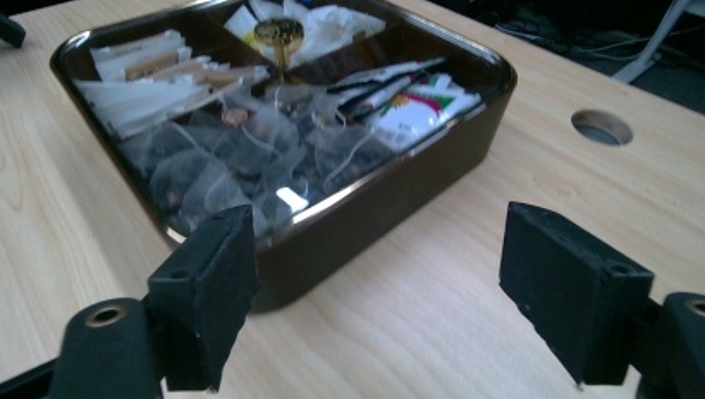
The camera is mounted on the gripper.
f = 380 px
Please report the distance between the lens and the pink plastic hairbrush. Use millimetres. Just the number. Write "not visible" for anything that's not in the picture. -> not visible
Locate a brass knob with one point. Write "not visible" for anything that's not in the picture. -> (279, 31)
